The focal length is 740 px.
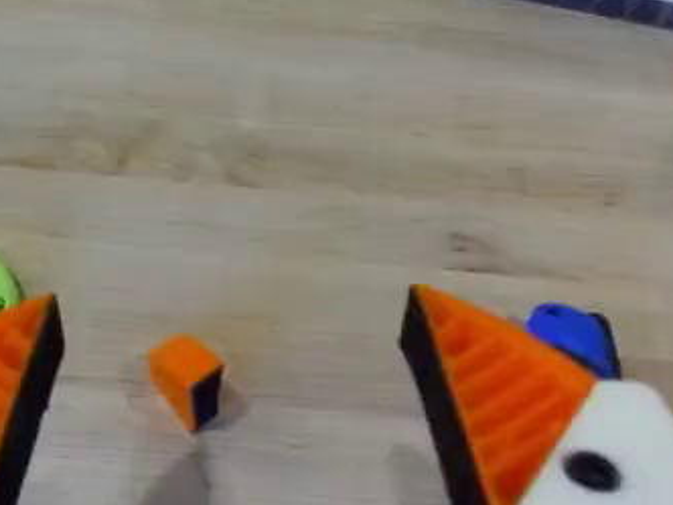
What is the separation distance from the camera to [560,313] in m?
0.424

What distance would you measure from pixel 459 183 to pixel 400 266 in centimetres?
7.3

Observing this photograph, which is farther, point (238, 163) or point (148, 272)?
point (238, 163)

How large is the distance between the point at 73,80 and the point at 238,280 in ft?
0.598

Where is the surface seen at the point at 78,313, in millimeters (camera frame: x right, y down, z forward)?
(-148, 35, 409)

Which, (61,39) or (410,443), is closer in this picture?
(410,443)

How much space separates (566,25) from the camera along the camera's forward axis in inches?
22.23

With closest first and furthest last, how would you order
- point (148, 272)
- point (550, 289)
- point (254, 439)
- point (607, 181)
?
point (254, 439) → point (148, 272) → point (550, 289) → point (607, 181)

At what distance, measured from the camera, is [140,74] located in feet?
1.606

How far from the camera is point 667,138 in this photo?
531mm

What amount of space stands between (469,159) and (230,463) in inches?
9.80

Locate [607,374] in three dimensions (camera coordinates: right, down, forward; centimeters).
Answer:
(13.8, 6.3, 40.9)

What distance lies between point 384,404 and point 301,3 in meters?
0.295

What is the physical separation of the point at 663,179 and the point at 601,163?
40mm

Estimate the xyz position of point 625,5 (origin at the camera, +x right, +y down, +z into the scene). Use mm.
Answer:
(200, -175, 564)

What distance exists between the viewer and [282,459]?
0.394 m

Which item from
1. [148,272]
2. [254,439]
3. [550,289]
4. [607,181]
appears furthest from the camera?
[607,181]

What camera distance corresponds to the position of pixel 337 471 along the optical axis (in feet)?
1.299

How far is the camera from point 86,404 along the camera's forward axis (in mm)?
387

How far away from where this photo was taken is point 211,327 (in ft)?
1.375

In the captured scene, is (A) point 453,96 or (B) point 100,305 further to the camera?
(A) point 453,96

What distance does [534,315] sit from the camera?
0.425 m

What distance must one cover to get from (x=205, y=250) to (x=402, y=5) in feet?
0.797
